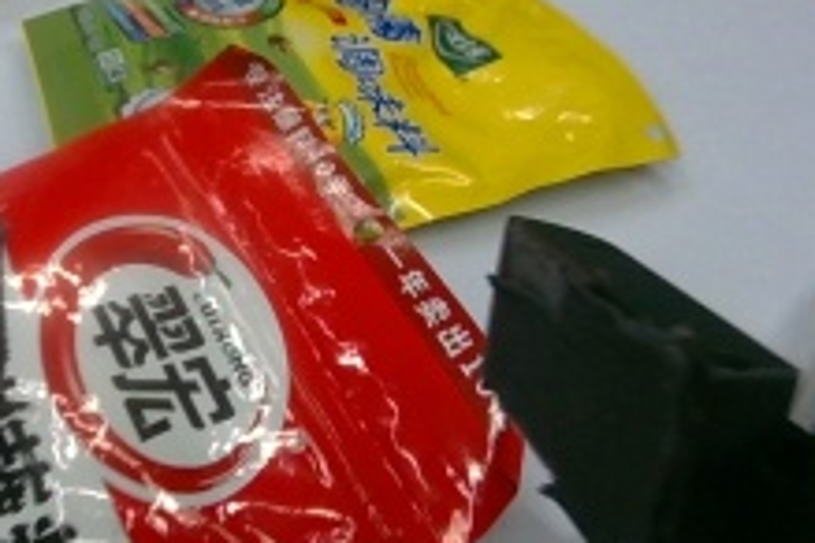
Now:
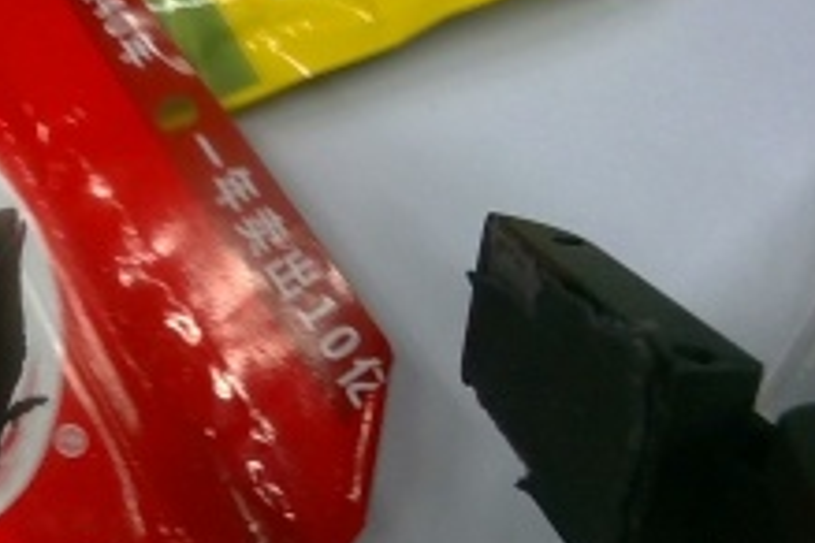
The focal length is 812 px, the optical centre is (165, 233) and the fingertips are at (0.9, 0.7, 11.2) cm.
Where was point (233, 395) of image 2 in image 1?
[402, 413]
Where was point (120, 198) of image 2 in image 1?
[327, 283]
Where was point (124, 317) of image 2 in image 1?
[330, 362]
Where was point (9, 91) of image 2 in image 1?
[243, 204]
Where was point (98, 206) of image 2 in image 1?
[311, 287]
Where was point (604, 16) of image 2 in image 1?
[634, 202]
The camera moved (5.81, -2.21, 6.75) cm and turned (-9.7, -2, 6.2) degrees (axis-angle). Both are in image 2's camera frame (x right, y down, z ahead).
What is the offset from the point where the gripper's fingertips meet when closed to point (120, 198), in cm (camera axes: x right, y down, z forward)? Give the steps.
In image 1: (327, 283)
Lens distortion: small
Corrected for the turn = (327, 283) rotated by (9.7, 2, -6.2) degrees = (355, 126)
Parallax in x = 355 − 120 = 235 px
Pixels from centre = 355 − 165 = 190 px
Depth = (focal length × move right − pixels from centre × move ahead) ÷ parallax = (812 × 5.81 − 190 × 6.75) ÷ 235 = (4717.72 − 1282.5) ÷ 235 = 3435.22 ÷ 235 = 14.6 cm
Right of the camera = (x − centre x) × depth ÷ focal length = (120 − 165) × 14.6 ÷ 812 = -0.8 cm
Down from the camera = (y − centre y) × depth ÷ focal length = (198 − 233) × 14.6 ÷ 812 = -0.6 cm
From the fingertips = (right, down, depth) − fingertips = (-0.8, -0.6, 14.6) − (0.9, 0.7, 11.2) = (-1.7, -1.3, 3.4) cm
Between the fingers? no
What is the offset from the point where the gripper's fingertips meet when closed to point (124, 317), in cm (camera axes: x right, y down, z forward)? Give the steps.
In image 1: (330, 362)
Lens distortion: small
Corrected for the turn = (330, 362) rotated by (9.7, 2, -6.2) degrees = (363, 204)
Parallax in x = 363 − 124 = 239 px
Pixels from centre = 363 − 165 = 198 px
Depth = (focal length × move right − pixels from centre × move ahead) ÷ parallax = (812 × 5.81 − 198 × 6.75) ÷ 239 = (4717.72 − 1336.5) ÷ 239 = 3381.22 ÷ 239 = 14.1 cm
Right of the camera = (x − centre x) × depth ÷ focal length = (124 − 165) × 14.1 ÷ 812 = -0.7 cm
Down from the camera = (y − centre y) × depth ÷ focal length = (317 − 233) × 14.1 ÷ 812 = 1.5 cm
From the fingertips = (right, down, depth) − fingertips = (-0.7, 1.5, 14.1) − (0.9, 0.7, 11.2) = (-1.6, 0.8, 2.9) cm
Between the fingers? no
